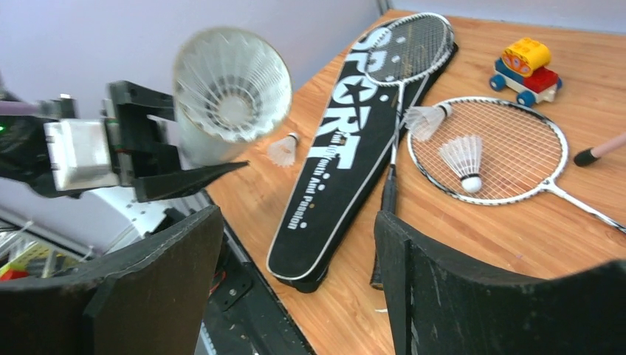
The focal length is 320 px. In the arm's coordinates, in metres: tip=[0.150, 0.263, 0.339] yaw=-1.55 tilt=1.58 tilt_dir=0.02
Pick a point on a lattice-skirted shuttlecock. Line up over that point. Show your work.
Lattice-skirted shuttlecock: at (424, 117)
Going straight down, the gripper lands at: (419, 353)
Gap right in the image ≈ 0.089 m
Gap up in the image ≈ 0.334 m
Image right, in the arm's axes = (cos(yaw), sin(yaw)) = (cos(-1.55), sin(-1.55)) = (0.021, -1.000)
Image up, in the arm's axes = (-sin(yaw), cos(yaw)) = (1.000, 0.021)
Move = gap right × image right + gap up × image up = 0.089 × (0.021, -1.000) + 0.334 × (1.000, 0.021) = (0.336, -0.082) m
New position = tip + move = (0.150, 0.263) + (0.336, -0.082) = (0.486, 0.181) m
Distance to move = √(0.336² + (-0.082)²) = 0.346 m
Lined up already (within 0.02 m)? 0.346 ≥ 0.02, so no
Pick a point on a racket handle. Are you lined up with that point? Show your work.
Racket handle: at (390, 190)
Going straight down, the gripper lands at: (419, 353)
Gap right in the image ≈ 0.006 m (as if seen from straight overhead; perspective puts the point's pixel left of the landing spot)
Gap up in the image ≈ 0.226 m
Image right, in the arm's axes = (cos(yaw), sin(yaw)) = (cos(-1.55), sin(-1.55)) = (0.021, -1.000)
Image up, in the arm's axes = (-sin(yaw), cos(yaw)) = (1.000, 0.021)
Move = gap right × image right + gap up × image up = 0.006 × (0.021, -1.000) + 0.226 × (1.000, 0.021) = (0.226, -0.001) m
New position = tip + move = (0.150, 0.263) + (0.226, -0.001) = (0.376, 0.262) m
Distance to move = √(0.226² + (-0.001)²) = 0.226 m
Lined up (within 0.02 m)? 0.226 ≥ 0.02, so no
